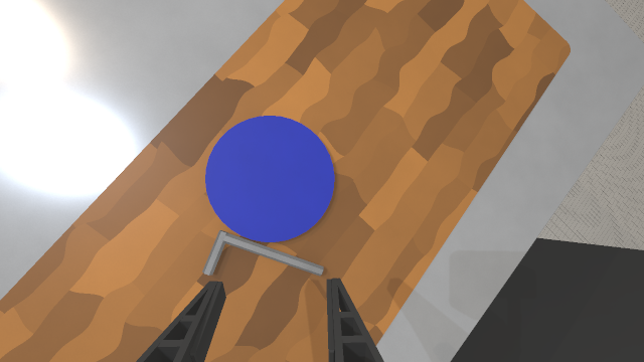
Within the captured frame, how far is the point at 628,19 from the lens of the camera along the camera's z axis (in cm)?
111.3

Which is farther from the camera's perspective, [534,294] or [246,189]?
[534,294]

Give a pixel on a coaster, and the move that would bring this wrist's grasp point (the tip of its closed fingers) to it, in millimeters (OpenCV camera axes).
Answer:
(270, 178), offset (-15, -48, 74)

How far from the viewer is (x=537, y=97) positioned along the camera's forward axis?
25.3cm

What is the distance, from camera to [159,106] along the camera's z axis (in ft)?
0.655

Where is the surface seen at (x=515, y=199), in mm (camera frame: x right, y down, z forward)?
(157, 15, 242)

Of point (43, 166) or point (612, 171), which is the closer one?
point (43, 166)

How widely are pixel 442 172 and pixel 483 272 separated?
0.274 feet

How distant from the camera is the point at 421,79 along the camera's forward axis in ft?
0.770

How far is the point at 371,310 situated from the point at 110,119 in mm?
218

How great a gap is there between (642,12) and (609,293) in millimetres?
1278

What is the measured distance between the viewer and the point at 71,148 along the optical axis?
18.8 centimetres

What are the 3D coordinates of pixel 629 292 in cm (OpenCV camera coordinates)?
(47.7, 17.3, 46.4)

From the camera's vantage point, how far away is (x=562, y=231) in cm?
98.4

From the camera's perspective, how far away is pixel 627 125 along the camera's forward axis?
1070mm

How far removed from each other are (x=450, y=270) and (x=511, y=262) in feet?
0.177

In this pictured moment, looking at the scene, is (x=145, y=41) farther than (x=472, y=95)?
No

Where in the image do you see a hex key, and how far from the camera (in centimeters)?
(256,249), 19.6 centimeters

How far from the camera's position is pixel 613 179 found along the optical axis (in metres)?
1.038
